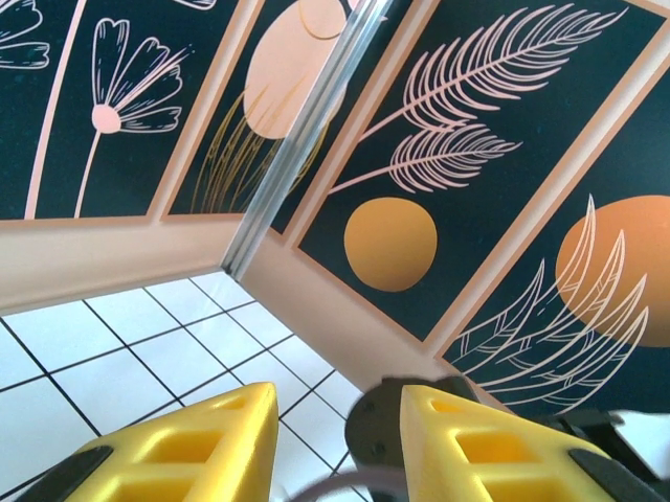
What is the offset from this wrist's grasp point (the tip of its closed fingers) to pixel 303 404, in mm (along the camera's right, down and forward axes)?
(-46, 192, 526)

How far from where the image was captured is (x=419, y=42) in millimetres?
710

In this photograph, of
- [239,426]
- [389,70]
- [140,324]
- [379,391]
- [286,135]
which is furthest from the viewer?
[286,135]

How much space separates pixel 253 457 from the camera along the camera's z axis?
0.07 meters

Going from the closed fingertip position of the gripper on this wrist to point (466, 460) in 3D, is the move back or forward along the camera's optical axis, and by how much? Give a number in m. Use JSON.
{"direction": "back", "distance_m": 0.032}

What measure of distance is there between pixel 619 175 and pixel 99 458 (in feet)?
2.42

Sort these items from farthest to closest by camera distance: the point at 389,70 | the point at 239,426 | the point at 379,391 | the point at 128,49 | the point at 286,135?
1. the point at 286,135
2. the point at 389,70
3. the point at 128,49
4. the point at 379,391
5. the point at 239,426

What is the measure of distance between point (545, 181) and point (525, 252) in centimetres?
11.8

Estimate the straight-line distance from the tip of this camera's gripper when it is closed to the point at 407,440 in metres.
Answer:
0.02

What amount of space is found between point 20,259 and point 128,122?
0.20 m

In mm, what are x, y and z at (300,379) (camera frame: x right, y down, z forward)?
(-52, 203, 668)

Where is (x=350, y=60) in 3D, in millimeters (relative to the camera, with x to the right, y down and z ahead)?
(31, -350, 747)

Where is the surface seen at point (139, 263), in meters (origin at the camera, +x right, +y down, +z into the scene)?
(-0.309, 0.016, 0.660)

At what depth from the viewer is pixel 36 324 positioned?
0.49 metres

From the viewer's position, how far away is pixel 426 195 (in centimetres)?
73.4

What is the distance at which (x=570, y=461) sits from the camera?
0.199 feet

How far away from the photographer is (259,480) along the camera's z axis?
0.07m

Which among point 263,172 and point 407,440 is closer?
point 407,440

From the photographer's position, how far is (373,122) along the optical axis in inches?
29.84

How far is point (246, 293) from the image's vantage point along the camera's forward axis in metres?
0.81

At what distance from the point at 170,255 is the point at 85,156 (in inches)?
10.62

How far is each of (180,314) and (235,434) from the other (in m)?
0.62

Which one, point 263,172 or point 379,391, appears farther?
point 263,172

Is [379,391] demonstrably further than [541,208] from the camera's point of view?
No

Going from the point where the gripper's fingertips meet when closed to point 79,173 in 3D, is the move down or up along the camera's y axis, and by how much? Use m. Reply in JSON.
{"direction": "up", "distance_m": 0.128}

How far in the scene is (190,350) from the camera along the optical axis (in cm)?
58.8

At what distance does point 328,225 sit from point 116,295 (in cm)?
39.2
